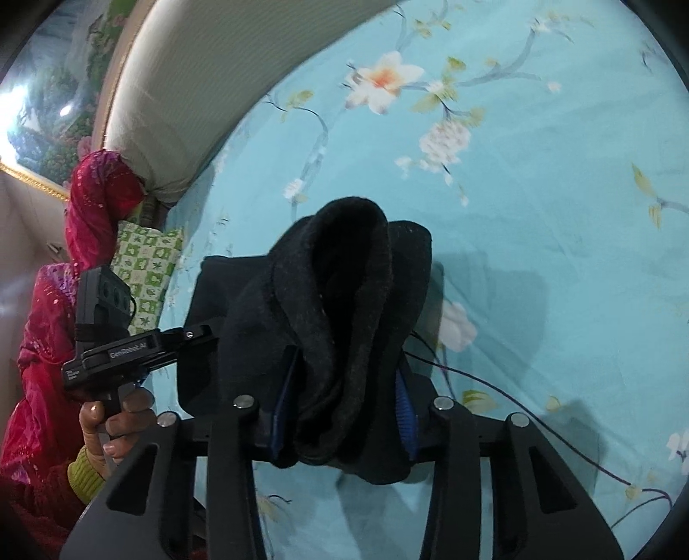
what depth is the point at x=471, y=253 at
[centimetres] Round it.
14 cm.

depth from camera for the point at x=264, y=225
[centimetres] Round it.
31 cm.

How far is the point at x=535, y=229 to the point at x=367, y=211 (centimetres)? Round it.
9 cm.

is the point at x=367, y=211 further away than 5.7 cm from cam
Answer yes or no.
Yes.

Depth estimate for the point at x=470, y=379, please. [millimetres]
116 mm.

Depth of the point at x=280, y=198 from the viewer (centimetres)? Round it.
31 cm.

